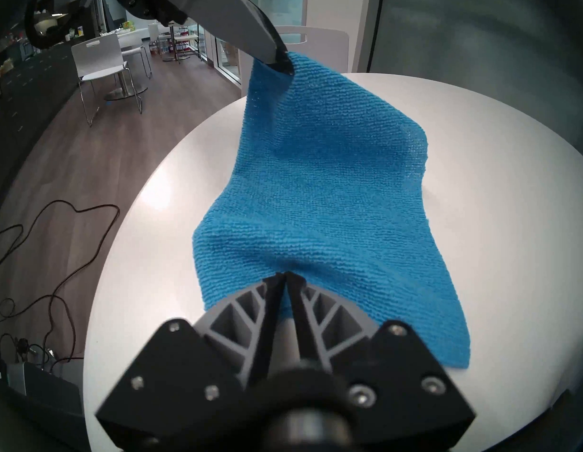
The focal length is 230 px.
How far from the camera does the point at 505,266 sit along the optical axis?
0.138m

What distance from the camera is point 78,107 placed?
232.4cm

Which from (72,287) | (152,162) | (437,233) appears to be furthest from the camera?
(152,162)

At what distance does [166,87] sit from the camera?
106.62 inches

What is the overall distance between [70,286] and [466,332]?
1332 millimetres

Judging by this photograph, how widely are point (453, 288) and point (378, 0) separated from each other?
3.974ft

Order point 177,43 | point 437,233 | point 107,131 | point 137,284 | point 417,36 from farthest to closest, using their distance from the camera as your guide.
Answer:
point 177,43
point 107,131
point 417,36
point 437,233
point 137,284

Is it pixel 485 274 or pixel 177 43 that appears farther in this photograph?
pixel 177 43

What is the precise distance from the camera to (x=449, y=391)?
0.158 feet

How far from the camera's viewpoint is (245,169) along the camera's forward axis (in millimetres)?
172

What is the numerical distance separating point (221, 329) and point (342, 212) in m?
0.103

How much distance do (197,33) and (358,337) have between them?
17.336 ft

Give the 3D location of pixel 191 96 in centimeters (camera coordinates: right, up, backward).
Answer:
(-115.4, 149.6, -246.4)

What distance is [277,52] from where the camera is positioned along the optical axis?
0.385ft

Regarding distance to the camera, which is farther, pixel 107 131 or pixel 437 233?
pixel 107 131

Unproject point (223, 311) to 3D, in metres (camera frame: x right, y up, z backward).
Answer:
(-0.025, -0.032, -0.084)

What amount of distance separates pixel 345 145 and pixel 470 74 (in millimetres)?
894

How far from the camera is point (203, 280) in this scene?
0.116 m

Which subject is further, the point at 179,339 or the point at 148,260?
the point at 148,260

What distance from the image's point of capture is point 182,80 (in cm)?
289.6

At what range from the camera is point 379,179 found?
170 mm

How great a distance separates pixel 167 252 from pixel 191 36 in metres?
5.179

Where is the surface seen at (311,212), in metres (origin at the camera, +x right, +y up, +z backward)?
(0.013, 0.009, -0.149)
